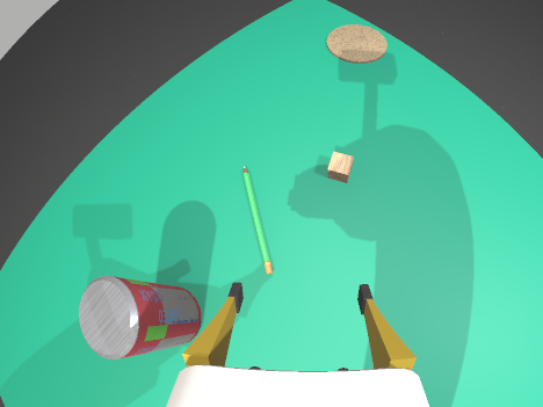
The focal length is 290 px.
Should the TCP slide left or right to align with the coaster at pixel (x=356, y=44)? right
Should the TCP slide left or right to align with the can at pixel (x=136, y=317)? left
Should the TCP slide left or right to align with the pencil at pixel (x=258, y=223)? left
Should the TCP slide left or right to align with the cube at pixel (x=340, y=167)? right
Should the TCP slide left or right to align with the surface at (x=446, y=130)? right
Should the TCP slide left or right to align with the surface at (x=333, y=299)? right
